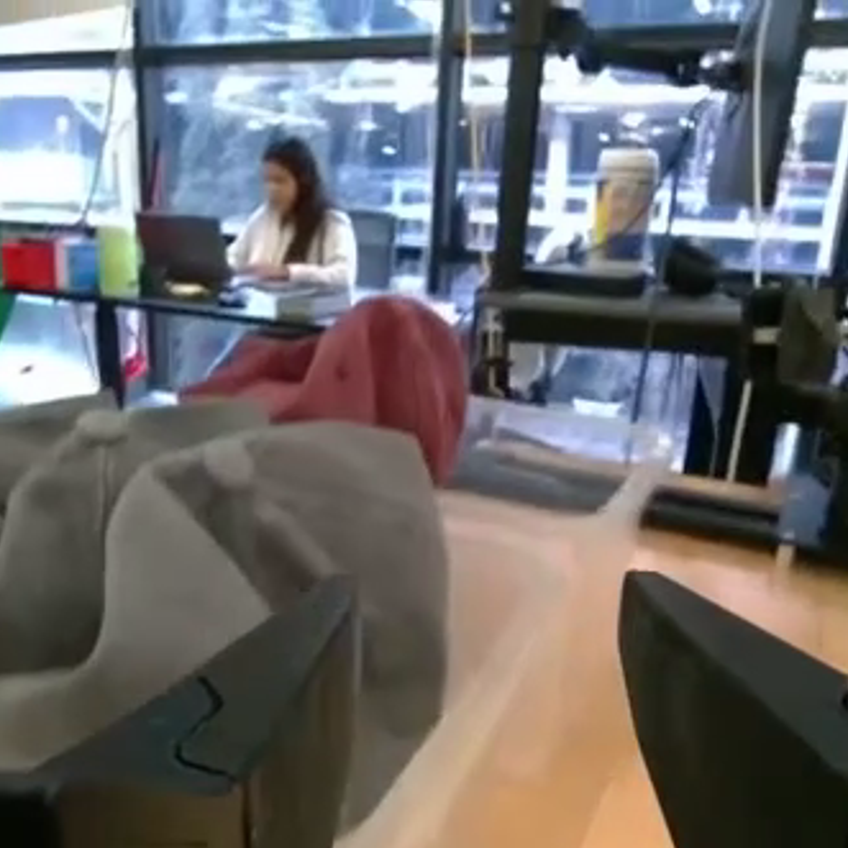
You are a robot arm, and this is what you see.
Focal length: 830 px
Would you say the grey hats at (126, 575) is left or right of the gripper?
left
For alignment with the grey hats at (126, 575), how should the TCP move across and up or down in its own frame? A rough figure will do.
left: 7cm, down: 3cm
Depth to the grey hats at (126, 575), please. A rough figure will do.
19cm
